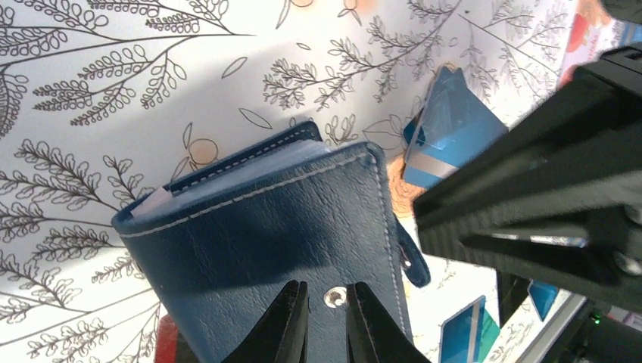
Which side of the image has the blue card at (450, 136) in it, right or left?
right

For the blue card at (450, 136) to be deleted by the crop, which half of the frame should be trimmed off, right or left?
right

